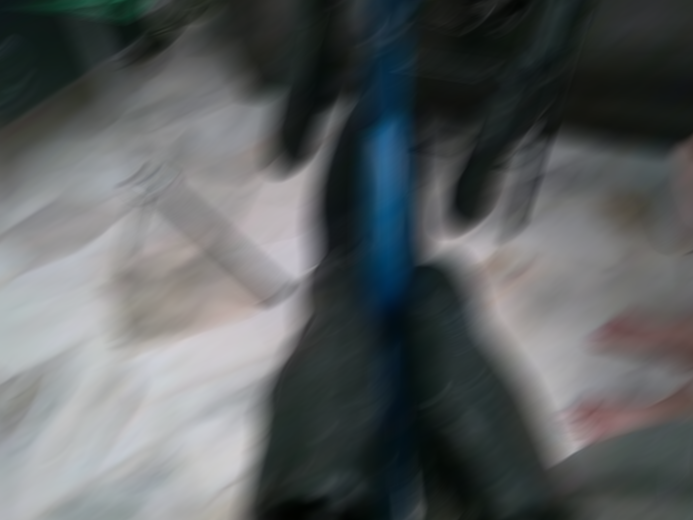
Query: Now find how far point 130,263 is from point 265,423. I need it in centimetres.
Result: Measured in 3D, the distance from point 265,423 to point 130,263 is 116.0 cm.
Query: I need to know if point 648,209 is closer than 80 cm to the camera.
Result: No.
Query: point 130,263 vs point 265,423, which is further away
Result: Of the two, point 130,263 and point 265,423, the farther is point 130,263.
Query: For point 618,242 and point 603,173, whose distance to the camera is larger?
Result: Of point 618,242 and point 603,173, the camera is farther from point 603,173.
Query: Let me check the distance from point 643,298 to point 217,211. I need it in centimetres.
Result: As the crow flies, point 643,298 to point 217,211 is 108.4 cm.
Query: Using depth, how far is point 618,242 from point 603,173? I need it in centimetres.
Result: A string stretched from point 618,242 to point 603,173 would measure 28.8 cm.
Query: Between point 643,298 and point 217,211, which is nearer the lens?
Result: Between point 217,211 and point 643,298, the lens is nearest to point 643,298.
